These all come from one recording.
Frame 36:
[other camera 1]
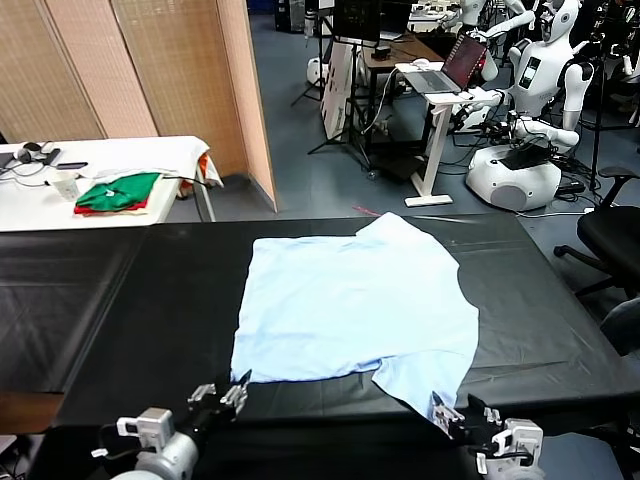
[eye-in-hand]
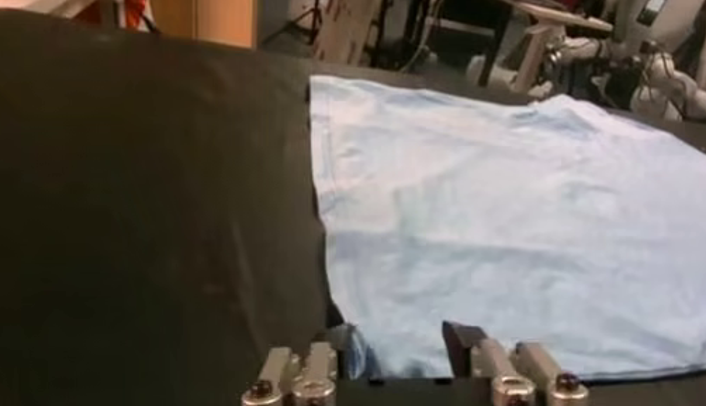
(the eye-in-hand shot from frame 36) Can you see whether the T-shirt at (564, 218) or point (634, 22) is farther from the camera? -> Point (634, 22)
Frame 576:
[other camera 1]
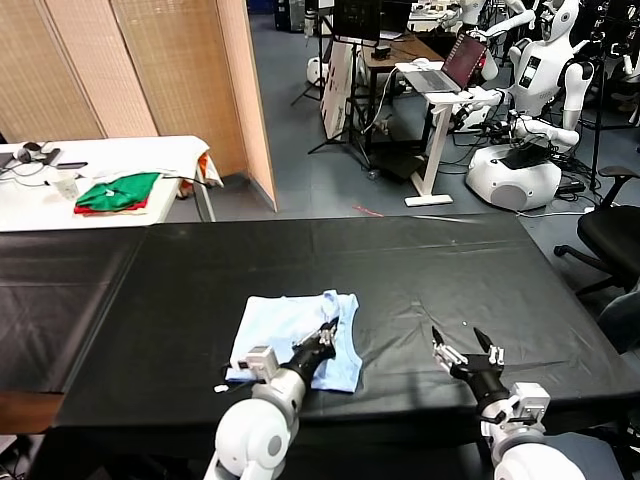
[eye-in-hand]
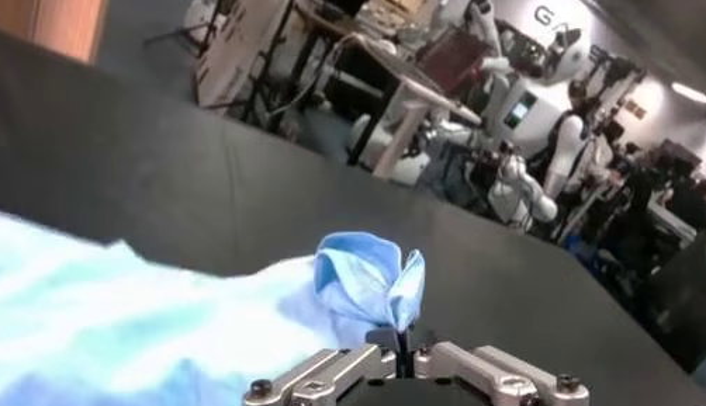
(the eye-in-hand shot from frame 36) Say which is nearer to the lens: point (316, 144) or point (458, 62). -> Point (316, 144)
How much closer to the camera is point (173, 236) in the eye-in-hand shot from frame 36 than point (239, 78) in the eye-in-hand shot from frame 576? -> 2167 millimetres
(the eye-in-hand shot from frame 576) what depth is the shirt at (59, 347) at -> 223 millimetres
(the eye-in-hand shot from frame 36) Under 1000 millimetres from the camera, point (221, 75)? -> Yes
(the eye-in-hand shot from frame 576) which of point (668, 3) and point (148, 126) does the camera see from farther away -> Point (668, 3)
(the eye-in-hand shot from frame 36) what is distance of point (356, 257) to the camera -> 308 millimetres
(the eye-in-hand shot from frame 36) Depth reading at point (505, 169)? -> 462 millimetres
